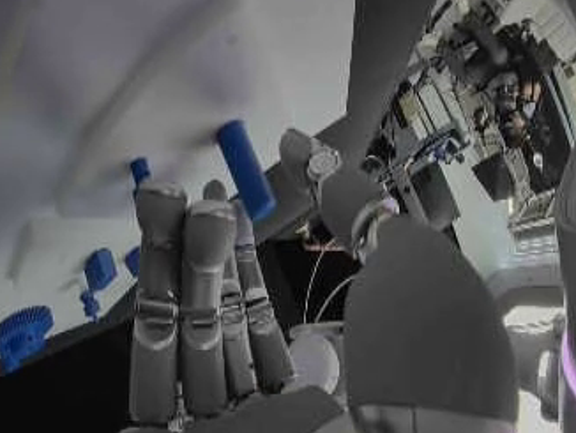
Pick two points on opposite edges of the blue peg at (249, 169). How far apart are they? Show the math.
Actual size ≈ 1.5 cm
Endpoints: (231, 177), (261, 164)
Size in the image = sqrt((261 - 231)^2 + (177 - 164)^2) = 33 px
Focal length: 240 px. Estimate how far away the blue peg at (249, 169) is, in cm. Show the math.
Depth = focal length * actual size / size in the image = 240 * 1.5 / 33 = 10.9 cm
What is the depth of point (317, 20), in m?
0.09
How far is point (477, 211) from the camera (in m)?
2.93
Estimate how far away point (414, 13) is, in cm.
11.4
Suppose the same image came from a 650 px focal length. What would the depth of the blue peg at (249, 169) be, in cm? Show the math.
Depth = focal length * actual size / size in the image = 650 * 1.5 / 33 = 29.5 cm
